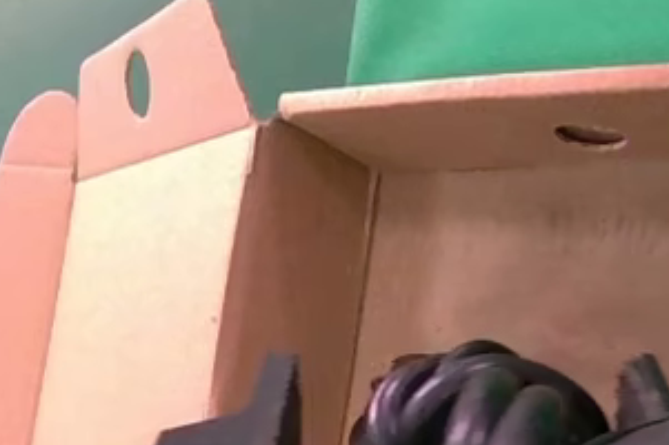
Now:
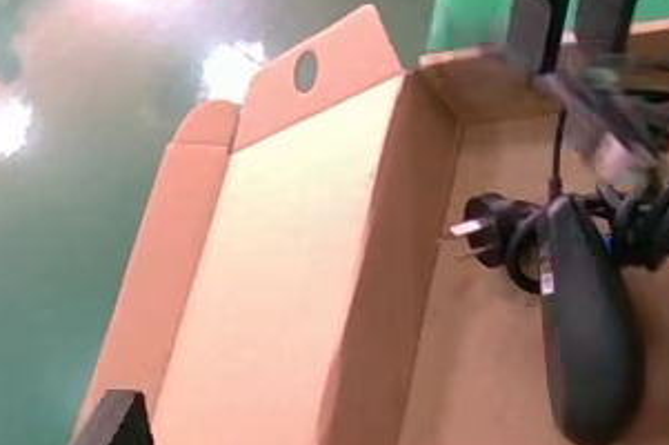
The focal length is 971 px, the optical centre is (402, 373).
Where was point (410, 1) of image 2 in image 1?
out of view
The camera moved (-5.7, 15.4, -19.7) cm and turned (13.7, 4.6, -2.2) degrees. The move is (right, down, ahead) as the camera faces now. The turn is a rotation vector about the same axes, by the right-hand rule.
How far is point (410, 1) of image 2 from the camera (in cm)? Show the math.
Match in image 1: out of view, so can't triangulate
Depth by eye ≈ 166.1 cm
